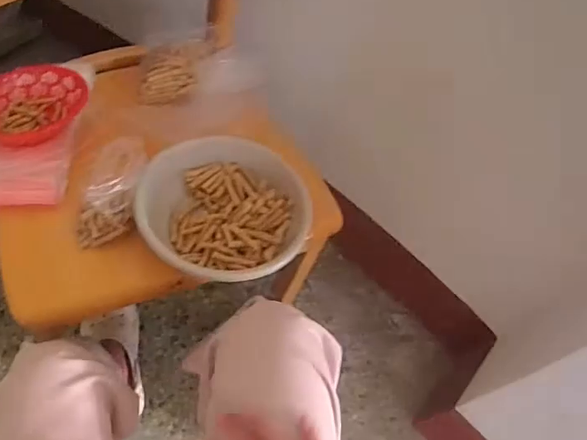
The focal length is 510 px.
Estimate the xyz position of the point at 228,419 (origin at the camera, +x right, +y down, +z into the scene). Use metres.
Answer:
(-0.054, 0.176, 0.425)

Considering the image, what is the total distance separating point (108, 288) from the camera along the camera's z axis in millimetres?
536

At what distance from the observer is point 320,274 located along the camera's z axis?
3.687 ft

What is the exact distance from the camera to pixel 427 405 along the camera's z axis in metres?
0.993

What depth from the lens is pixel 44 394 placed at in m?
0.372

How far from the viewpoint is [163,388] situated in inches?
36.42

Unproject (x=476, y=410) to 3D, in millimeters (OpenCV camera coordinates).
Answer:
(342, 318, 831)

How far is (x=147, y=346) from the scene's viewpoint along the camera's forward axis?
3.215ft

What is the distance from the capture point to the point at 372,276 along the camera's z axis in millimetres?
1122

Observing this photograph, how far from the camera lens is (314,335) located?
0.478 metres

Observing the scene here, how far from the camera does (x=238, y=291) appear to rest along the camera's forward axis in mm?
1063
